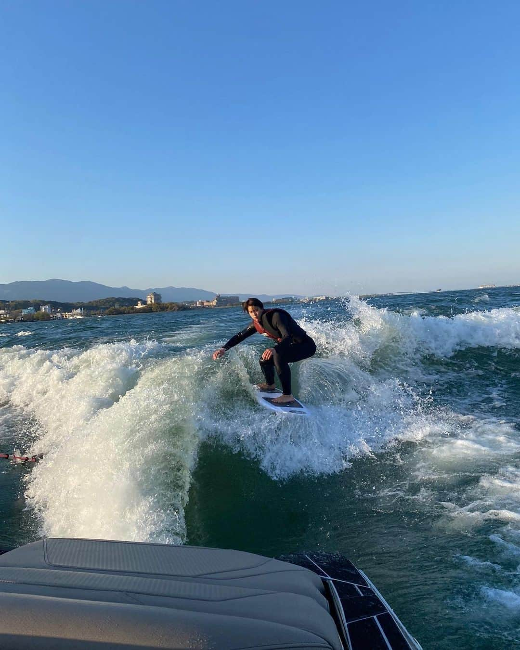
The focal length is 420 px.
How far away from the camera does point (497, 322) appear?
1245 centimetres

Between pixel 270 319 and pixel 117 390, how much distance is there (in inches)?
165

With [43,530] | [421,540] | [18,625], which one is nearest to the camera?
[18,625]

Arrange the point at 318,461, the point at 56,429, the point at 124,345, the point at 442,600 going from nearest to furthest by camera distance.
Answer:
the point at 442,600
the point at 318,461
the point at 56,429
the point at 124,345

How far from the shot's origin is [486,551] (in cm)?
378

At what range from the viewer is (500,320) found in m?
12.5

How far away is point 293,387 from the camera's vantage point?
8.36 meters

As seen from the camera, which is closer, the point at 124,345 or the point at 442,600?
the point at 442,600

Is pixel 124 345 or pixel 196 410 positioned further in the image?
pixel 124 345

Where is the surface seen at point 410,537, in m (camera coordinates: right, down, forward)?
(1.52, 2.14, 4.18)

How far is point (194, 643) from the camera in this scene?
4.29 feet

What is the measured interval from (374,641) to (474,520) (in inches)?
123

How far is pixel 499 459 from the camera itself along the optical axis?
5.61m

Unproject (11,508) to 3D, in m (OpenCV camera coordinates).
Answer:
(-3.36, 2.48, 5.61)

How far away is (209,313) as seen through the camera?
114 feet

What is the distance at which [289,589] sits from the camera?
1866mm

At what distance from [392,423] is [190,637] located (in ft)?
21.5

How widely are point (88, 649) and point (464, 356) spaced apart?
11.6m

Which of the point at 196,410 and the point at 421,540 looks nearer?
the point at 421,540

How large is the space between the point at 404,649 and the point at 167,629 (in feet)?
3.56

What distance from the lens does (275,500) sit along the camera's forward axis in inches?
212

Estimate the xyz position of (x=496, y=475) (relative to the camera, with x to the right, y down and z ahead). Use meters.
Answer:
(2.94, 1.87, 5.15)

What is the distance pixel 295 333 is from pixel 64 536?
4.16m
